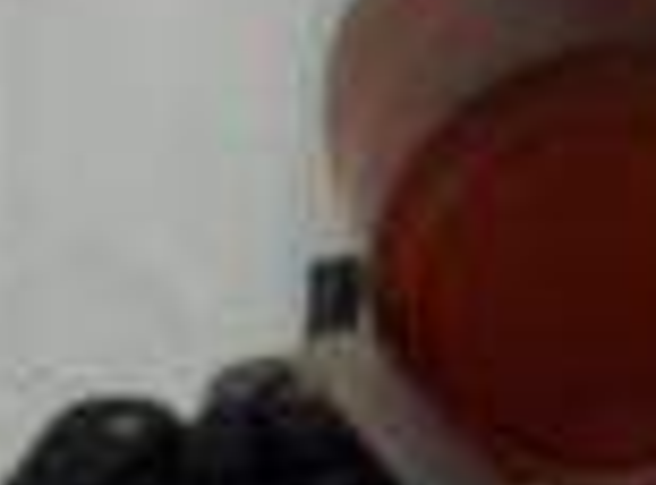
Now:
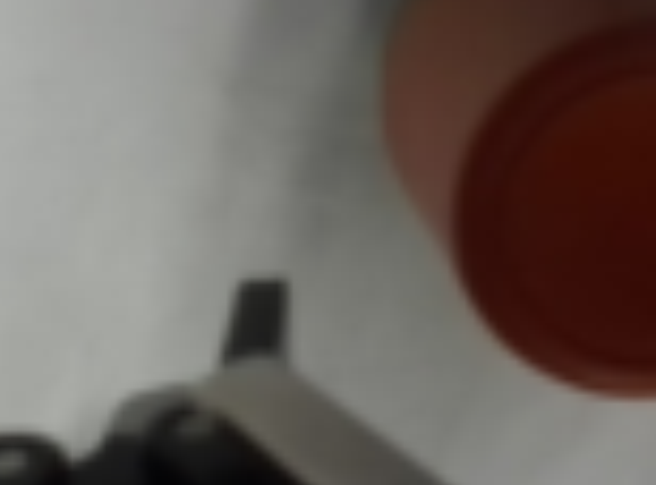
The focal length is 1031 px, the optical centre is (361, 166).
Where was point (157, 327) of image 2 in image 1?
hidden
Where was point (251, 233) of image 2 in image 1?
out of view
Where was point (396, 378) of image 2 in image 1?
out of view
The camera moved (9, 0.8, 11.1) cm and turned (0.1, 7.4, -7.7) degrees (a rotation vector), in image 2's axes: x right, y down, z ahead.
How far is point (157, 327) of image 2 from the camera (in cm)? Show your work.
Same point in image 1: hidden, so can't triangulate
Depth: about 25.8 cm
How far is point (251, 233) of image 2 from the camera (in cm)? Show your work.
Same point in image 1: out of view, so can't triangulate
Depth: about 25.1 cm
